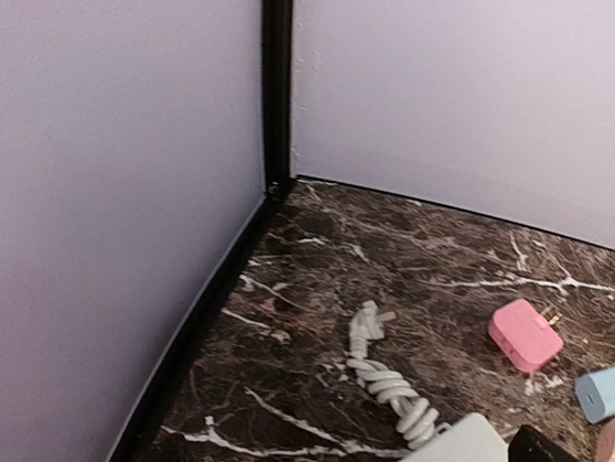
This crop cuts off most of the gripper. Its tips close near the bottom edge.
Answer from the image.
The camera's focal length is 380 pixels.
Operator: depth from camera for the pink adapter at (520, 331)
Robot: 31.1 centimeters
Operator: Which way must you shift to be aligned with the pink adapter at (520, 331): left or right?
Robot: right
